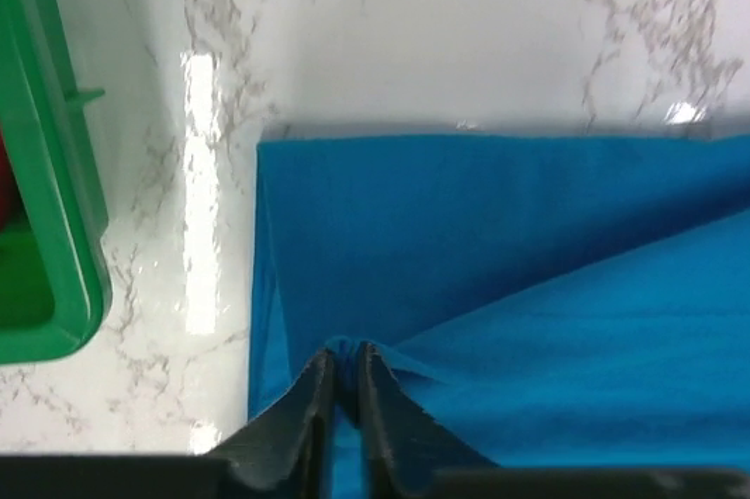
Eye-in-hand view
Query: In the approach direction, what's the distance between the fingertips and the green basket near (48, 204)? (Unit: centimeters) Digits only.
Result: 1.7
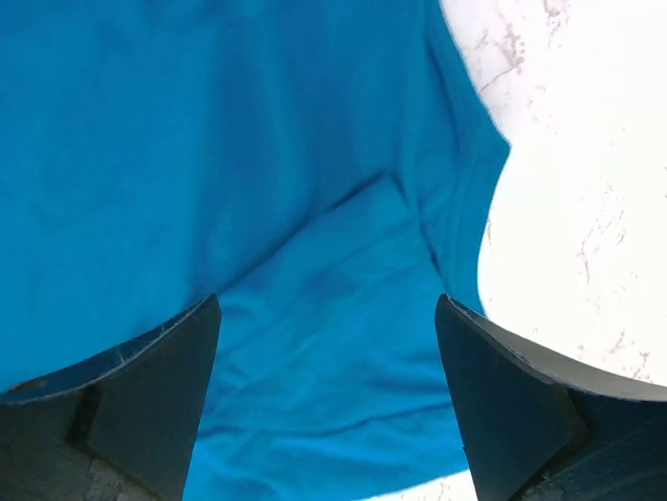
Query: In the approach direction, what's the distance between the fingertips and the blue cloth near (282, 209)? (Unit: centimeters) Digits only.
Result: 7.0
